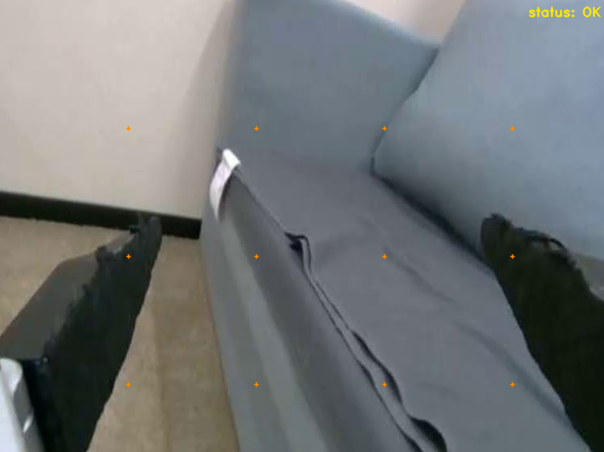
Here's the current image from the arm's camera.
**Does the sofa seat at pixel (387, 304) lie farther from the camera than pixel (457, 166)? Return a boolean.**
False

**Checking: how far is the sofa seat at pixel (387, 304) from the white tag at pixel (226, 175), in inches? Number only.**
15.9

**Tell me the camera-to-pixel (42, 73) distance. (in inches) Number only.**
34.4

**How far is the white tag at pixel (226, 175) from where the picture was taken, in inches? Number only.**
28.7

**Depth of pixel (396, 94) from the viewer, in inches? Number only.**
40.0

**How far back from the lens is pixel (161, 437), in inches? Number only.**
24.1

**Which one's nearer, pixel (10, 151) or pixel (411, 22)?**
pixel (10, 151)

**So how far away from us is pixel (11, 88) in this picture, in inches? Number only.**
33.8

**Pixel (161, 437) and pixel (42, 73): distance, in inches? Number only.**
26.8

